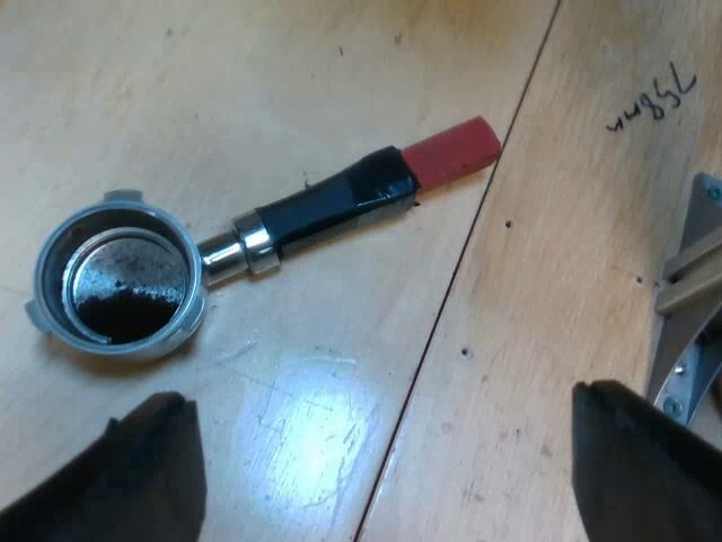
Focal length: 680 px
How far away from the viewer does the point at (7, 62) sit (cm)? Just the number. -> 32.1
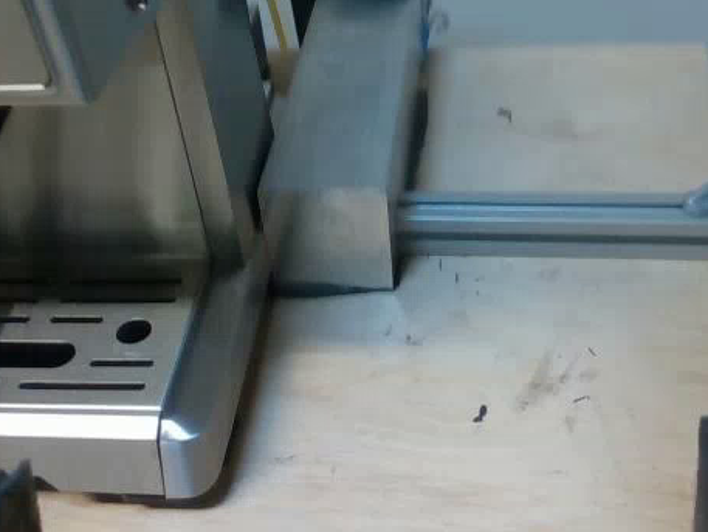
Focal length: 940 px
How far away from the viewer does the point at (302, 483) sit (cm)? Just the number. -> 48.6
